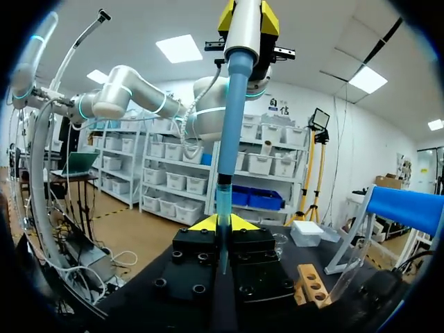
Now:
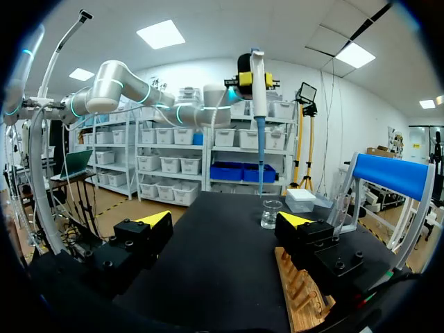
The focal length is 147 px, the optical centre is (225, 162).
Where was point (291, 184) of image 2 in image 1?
[297, 213]
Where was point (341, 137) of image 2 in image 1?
[351, 165]
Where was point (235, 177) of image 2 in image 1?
[240, 201]
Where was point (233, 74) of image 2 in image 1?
hidden
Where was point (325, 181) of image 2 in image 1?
[331, 210]
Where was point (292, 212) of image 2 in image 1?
[296, 246]
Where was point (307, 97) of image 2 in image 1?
[320, 124]
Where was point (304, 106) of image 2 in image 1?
[316, 133]
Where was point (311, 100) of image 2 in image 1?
[324, 127]
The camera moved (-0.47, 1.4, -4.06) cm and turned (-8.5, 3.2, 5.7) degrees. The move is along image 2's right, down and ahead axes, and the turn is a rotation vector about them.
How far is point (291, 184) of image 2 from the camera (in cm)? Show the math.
Same point in image 1: (297, 213)
Lens distortion: too large to triangulate
Estimated depth ≈ 172.4 cm
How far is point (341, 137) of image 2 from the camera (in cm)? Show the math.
Same point in image 1: (351, 165)
Lens distortion: too large to triangulate
Estimated depth ≈ 212.3 cm
